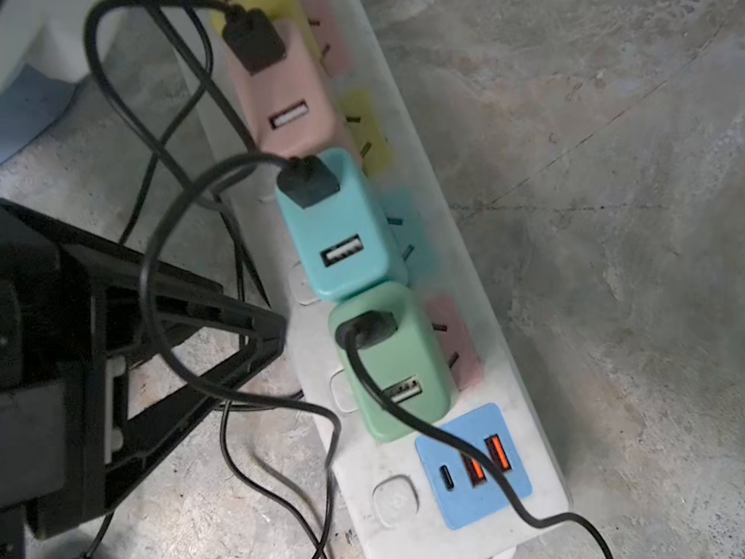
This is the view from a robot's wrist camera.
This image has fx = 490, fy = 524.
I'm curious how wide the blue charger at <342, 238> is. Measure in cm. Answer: 2.7 centimeters
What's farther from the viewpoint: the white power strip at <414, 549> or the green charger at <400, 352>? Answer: the white power strip
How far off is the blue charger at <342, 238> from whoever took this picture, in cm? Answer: 14.4 centimeters
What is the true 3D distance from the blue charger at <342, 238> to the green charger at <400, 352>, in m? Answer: 0.036 meters
